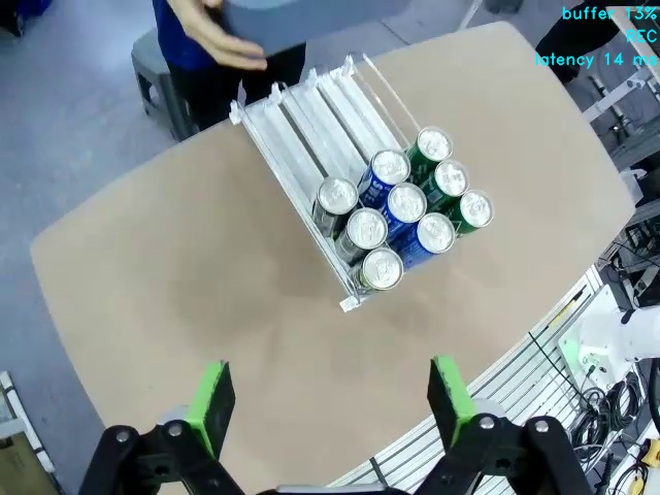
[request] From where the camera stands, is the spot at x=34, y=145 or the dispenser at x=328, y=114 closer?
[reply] The dispenser at x=328, y=114
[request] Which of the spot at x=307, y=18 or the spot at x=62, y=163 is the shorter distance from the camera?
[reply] The spot at x=307, y=18
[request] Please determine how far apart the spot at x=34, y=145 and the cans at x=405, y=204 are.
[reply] 188.2 cm
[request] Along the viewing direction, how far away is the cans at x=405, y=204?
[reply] 45.5 cm
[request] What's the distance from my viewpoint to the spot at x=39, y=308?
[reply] 124.5 cm
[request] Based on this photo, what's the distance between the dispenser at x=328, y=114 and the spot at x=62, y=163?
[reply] 148.5 cm
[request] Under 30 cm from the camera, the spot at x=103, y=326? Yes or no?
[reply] No
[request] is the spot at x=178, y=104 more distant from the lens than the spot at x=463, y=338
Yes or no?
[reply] Yes
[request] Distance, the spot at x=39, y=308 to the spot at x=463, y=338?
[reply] 163.2 cm
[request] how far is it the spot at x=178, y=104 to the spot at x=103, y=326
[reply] 100.0 cm
